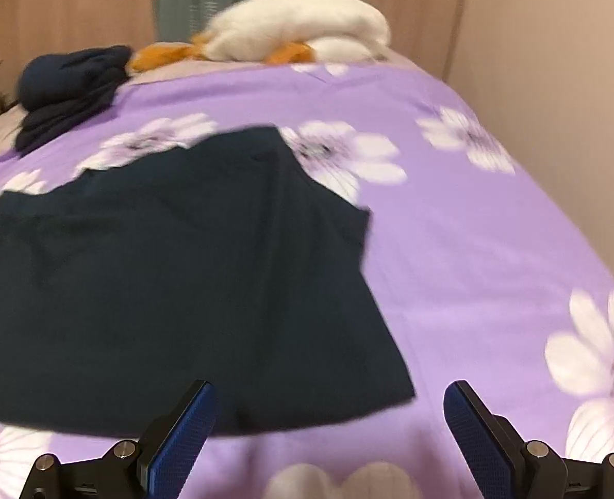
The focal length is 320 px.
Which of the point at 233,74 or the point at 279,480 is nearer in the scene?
the point at 279,480

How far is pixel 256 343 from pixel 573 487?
0.175 metres

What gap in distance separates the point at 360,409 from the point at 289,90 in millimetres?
657

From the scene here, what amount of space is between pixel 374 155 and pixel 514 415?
0.361 m

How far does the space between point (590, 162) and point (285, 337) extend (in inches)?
36.04

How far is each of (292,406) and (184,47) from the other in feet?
3.711

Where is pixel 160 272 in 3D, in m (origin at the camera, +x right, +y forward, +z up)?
(-0.112, 0.226, -0.015)

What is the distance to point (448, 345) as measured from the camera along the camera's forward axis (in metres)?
0.205

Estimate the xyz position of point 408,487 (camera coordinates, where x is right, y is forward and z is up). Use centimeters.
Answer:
(5.5, 13.3, -13.0)

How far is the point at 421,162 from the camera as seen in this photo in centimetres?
42.1

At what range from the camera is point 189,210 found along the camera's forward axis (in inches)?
10.79

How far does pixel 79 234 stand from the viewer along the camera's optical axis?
251mm

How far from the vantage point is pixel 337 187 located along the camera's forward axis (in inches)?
14.05

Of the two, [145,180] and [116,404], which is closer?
[116,404]

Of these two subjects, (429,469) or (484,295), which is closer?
(429,469)

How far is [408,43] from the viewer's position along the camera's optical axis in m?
1.188

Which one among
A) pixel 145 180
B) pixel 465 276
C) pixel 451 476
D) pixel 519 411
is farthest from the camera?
pixel 145 180

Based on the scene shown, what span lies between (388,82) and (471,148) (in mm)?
276

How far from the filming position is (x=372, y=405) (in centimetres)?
16.5

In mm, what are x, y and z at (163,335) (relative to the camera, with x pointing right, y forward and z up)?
(-96, 189, -53)

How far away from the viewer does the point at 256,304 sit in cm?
20.6

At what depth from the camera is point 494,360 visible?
193mm

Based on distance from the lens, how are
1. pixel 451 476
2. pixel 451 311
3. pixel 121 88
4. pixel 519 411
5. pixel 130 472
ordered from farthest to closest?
pixel 121 88, pixel 451 311, pixel 519 411, pixel 451 476, pixel 130 472
